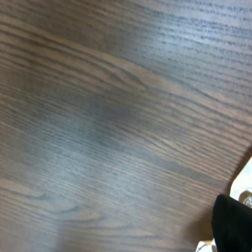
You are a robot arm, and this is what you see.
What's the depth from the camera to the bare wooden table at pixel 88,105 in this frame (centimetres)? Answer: 20.0cm
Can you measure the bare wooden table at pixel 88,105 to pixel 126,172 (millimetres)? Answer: 76mm
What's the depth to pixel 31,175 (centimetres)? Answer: 22.7cm
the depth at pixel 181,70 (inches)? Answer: 7.5in
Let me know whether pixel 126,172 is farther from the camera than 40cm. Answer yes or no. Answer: No
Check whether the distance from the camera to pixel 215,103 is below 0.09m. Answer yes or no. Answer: No
